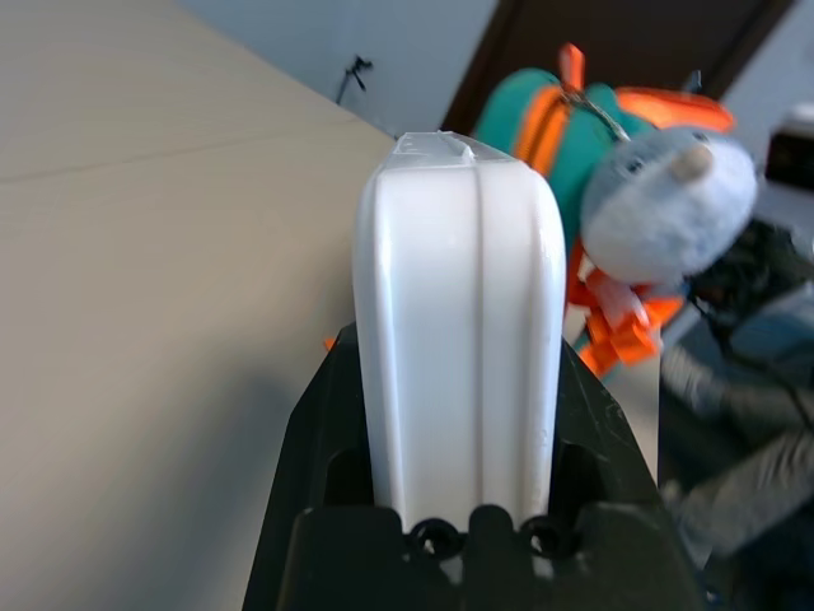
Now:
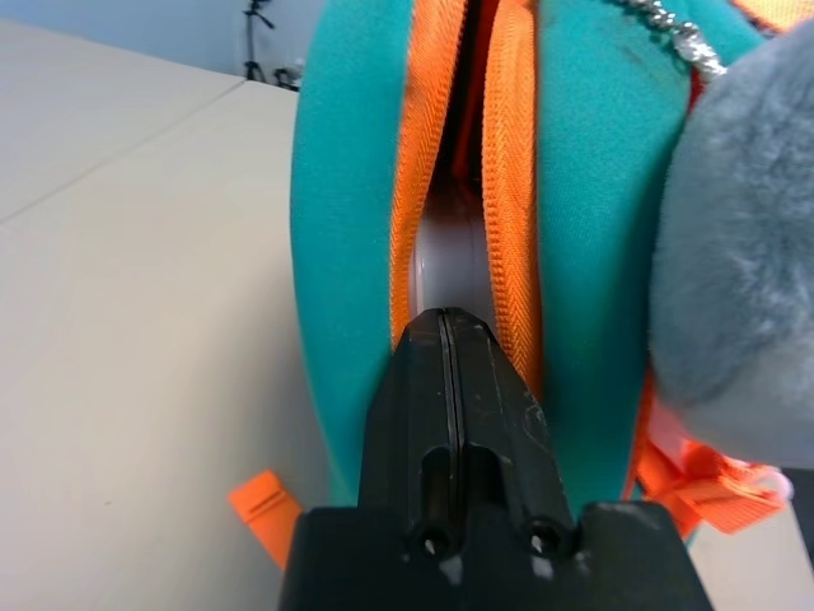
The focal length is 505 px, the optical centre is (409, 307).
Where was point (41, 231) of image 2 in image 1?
[232, 147]
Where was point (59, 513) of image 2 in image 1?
[243, 288]
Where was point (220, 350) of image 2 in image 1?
[338, 251]
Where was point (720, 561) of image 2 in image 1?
hidden
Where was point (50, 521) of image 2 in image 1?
[238, 289]
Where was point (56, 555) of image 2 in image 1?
[242, 305]
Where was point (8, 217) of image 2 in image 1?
[211, 132]
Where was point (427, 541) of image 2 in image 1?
on the gripper
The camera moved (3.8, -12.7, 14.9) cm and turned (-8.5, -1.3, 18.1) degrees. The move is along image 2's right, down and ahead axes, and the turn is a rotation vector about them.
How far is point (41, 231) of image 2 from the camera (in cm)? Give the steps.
Match in image 1: (232, 147)
Lens distortion: small
Corrected for the turn = (232, 147) rotated by (8.5, 1.3, -18.1) degrees = (181, 129)
Disparity in x = 181 - 41 = 140 px
Pixels from centre = 181 - 409 = -228 px
Depth = (focal length * move right - pixels from centre * move ahead) / disparity = (505 * 3.8 - (-228) * 14.9) / 140 = (1919 - (-3397.2)) / 140 = 5316.2 / 140 = 38.0 cm
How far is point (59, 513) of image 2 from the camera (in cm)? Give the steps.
Match in image 1: (243, 288)
Lens distortion: small
Corrected for the turn = (243, 288) rotated by (8.5, 1.3, -18.1) degrees = (245, 265)
Disparity in y = 265 - 513 = -248 px
Pixels from centre = 265 - 307 = -42 px
Depth = (focal length * move down - pixels from centre * move ahead) / disparity = (505 * (-12.7) - (-42) * 14.9) / (-248) = (-6413.5 - (-625.8)) / (-248) = -5787.7 / (-248) = 23.3 cm
